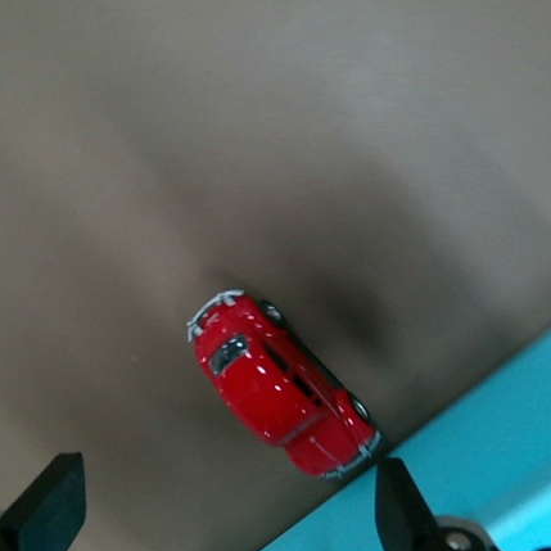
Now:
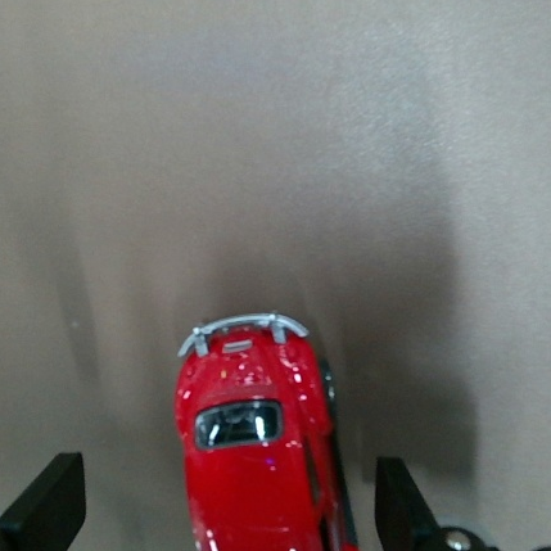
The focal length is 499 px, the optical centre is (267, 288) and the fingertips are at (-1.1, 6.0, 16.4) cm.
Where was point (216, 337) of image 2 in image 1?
[201, 319]
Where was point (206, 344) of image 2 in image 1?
[198, 326]
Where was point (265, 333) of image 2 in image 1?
[222, 304]
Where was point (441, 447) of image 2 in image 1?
[364, 320]
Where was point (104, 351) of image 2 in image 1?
[156, 366]
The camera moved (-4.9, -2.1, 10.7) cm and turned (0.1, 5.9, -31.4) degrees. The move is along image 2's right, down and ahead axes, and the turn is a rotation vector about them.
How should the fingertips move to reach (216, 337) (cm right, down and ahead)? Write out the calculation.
In image 1: (201, 319)
Lens distortion: small
Corrected for the turn = (201, 319) rotated by (-0.1, -5.9, 31.4) degrees = (143, 267)
Disparity in x = 143 - 216 = -73 px
Pixels from centre = 143 - 267 = -124 px
Depth = (focal length * move right - pixels from centre * move ahead) / disparity = (499 * (-4.9) - (-124) * 10.7) / (-73) = (-2445.1 - (-1326.8)) / (-73) = -1118.3 / (-73) = 15.3 cm
Right of the camera = (x - centre x) * depth / focal length = (216 - 267) * 15.3 / 499 = -1.6 cm
Down from the camera = (y - centre y) * depth / focal length = (337 - 288) * 15.3 / 499 = 1.5 cm
From the fingertips = (right, down, depth) - fingertips = (-1.6, 1.5, 15.3) - (-1.1, 6.0, 16.4) = (-0.5, -4.5, -1.1) cm
Between the fingers? no
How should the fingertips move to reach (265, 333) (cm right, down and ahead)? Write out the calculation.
In image 1: (222, 304)
Lens distortion: small
Corrected for the turn = (222, 304) rotated by (-0.1, -5.9, 31.4) degrees = (170, 265)
Disparity in x = 170 - 265 = -95 px
Pixels from centre = 170 - 267 = -97 px
Depth = (focal length * move right - pixels from centre * move ahead) / disparity = (499 * (-4.9) - (-97) * 10.7) / (-95) = (-2445.1 - (-1037.9)) / (-95) = -1407.2 / (-95) = 14.8 cm
Right of the camera = (x - centre x) * depth / focal length = (265 - 267) * 14.8 / 499 = -0.1 cm
Down from the camera = (y - centre y) * depth / focal length = (333 - 288) * 14.8 / 499 = 1.3 cm
From the fingertips = (right, down, depth) - fingertips = (-0.1, 1.3, 14.8) - (-1.1, 6.0, 16.4) = (1.0, -4.7, -1.6) cm
Between the fingers? no
